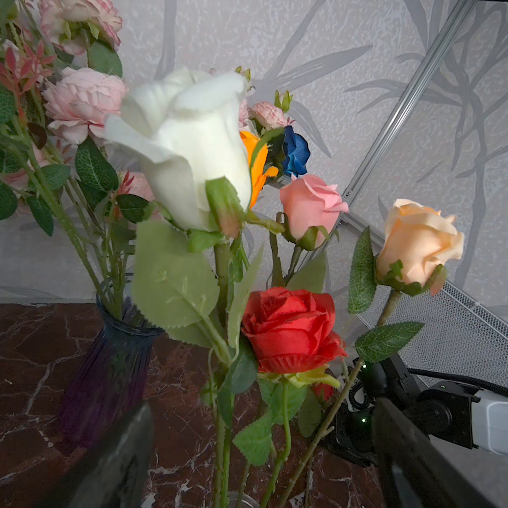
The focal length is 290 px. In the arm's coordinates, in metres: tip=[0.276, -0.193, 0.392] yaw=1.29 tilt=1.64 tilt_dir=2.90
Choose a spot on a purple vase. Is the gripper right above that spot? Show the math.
Purple vase: pixel (110, 365)
Where the gripper would land: below the image
Gap right in the image: about -0.086 m
Gap up in the image: about 0.215 m
Image right, in the arm's axes = (cos(yaw), sin(yaw)) = (cos(1.29), sin(1.29)) = (0.277, 0.961)
Image up, in the arm's axes = (-sin(yaw), cos(yaw)) = (-0.961, 0.277)
Move = gap right * image right + gap up * image up = -0.086 * (0.277, 0.961) + 0.215 * (-0.961, 0.277) = (-0.230, -0.023) m
New position = tip + move = (0.276, -0.193) + (-0.230, -0.023) = (0.046, -0.216) m
Distance to move = sqrt((-0.230)^2 + (-0.023)^2) = 0.231 m
Lined up (within 0.02 m)? 0.231 >= 0.02, so no
